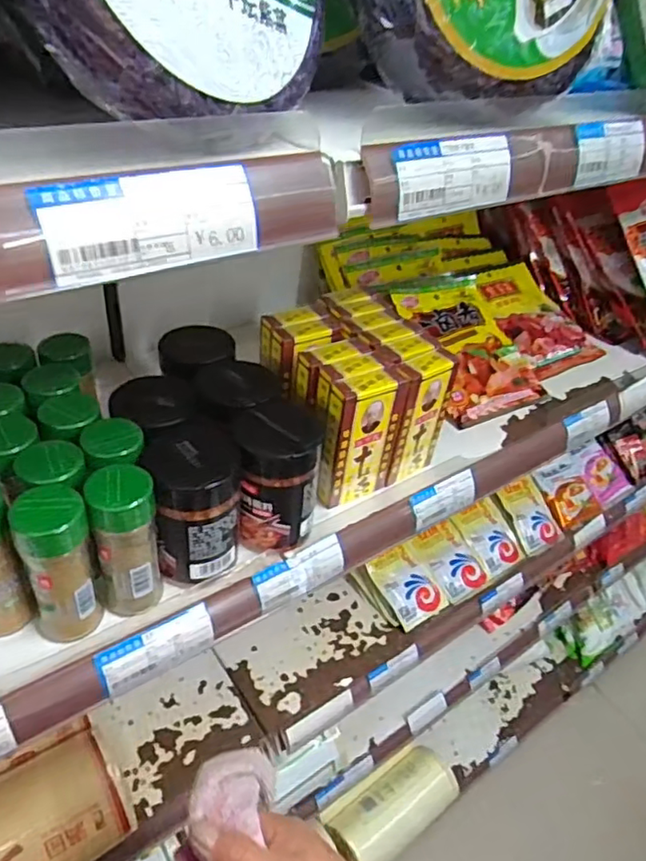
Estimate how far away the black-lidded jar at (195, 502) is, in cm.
44.3
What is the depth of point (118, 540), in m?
0.391
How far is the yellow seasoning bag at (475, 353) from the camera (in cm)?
69.7
